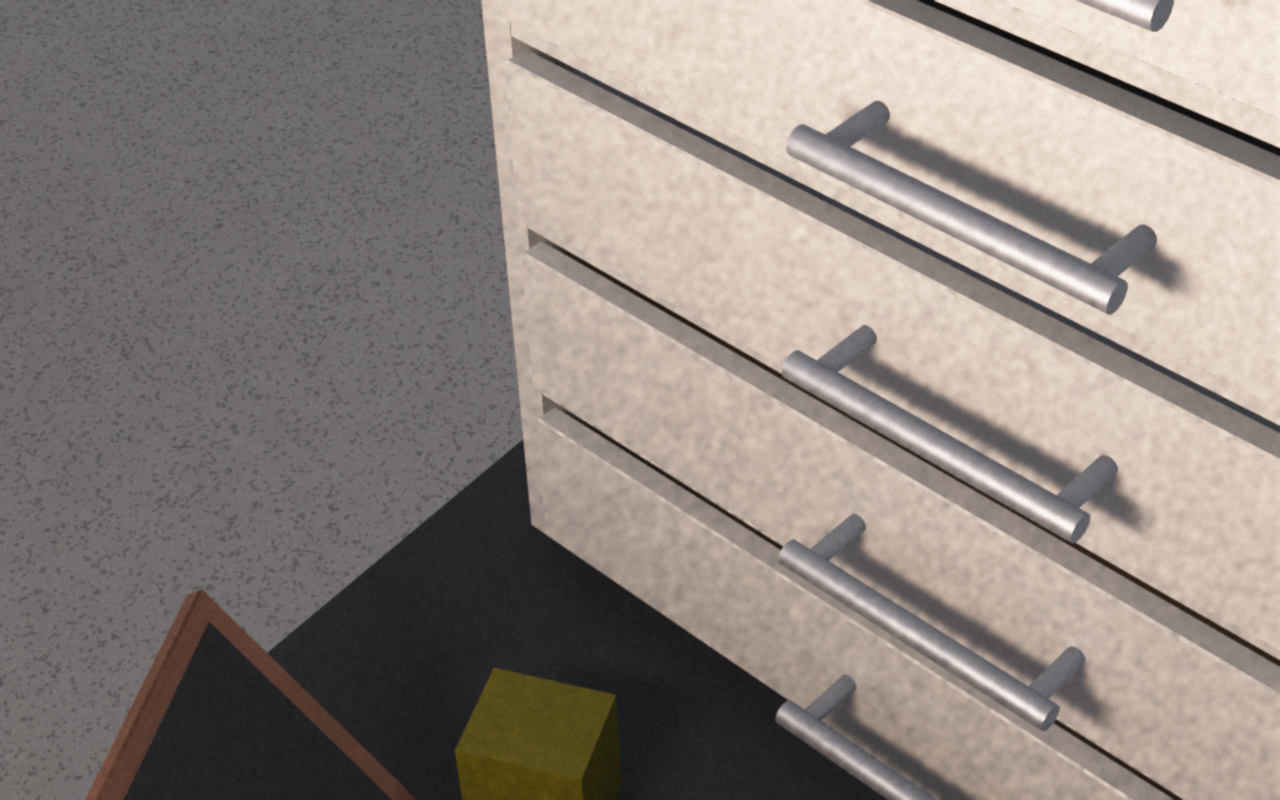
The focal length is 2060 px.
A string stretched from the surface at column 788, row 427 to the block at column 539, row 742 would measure 6.5 inches.
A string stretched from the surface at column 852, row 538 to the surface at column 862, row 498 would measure 0.6 inches.
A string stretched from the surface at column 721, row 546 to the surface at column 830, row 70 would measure 10.4 inches.
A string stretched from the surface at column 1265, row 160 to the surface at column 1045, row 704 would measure 8.9 inches.
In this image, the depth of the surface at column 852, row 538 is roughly 31.1 inches.
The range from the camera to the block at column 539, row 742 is 32.8 inches.
